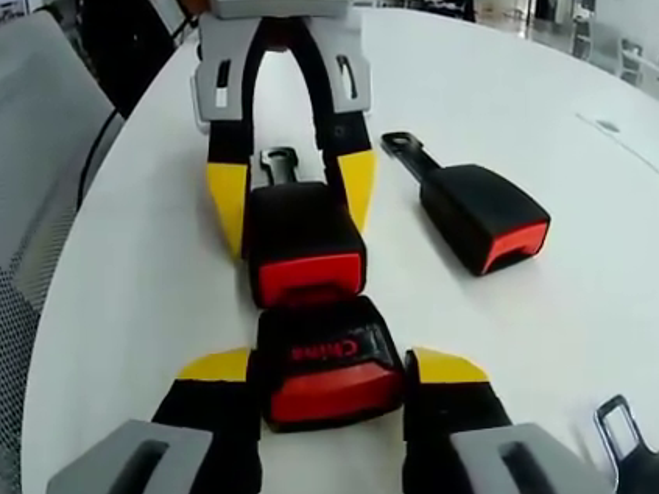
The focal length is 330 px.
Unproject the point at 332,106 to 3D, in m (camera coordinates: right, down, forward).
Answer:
(0.002, -0.073, 0.161)

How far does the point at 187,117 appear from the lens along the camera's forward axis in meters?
0.346

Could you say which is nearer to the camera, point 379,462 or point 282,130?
point 379,462

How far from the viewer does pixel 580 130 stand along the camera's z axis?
0.321 metres

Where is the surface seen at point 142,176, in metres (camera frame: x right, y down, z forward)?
(-0.164, -0.058, 0.251)

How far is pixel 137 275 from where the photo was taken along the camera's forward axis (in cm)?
17.1

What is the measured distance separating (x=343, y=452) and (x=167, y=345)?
9.3 cm

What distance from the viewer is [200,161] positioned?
265 mm

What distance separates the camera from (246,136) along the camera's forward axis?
0.154m

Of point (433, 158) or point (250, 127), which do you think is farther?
point (433, 158)

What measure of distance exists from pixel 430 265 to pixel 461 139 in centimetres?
17.2

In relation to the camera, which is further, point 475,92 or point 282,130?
point 475,92

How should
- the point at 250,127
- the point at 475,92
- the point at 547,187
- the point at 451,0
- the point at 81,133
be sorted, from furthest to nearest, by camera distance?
the point at 451,0 > the point at 475,92 > the point at 81,133 > the point at 547,187 > the point at 250,127

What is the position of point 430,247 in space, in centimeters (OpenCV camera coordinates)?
(5.8, 0.1, 18.4)

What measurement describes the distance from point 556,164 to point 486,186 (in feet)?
0.512

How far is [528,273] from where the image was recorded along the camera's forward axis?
0.165 meters

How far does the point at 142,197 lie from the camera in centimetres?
22.9

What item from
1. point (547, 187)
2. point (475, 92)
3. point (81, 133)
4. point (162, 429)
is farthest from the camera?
point (475, 92)

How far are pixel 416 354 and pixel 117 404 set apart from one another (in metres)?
0.130

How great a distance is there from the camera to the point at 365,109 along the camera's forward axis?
16.5cm

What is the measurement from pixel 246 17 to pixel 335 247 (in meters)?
0.124

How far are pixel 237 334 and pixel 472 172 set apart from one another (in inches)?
6.38

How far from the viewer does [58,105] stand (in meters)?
0.224
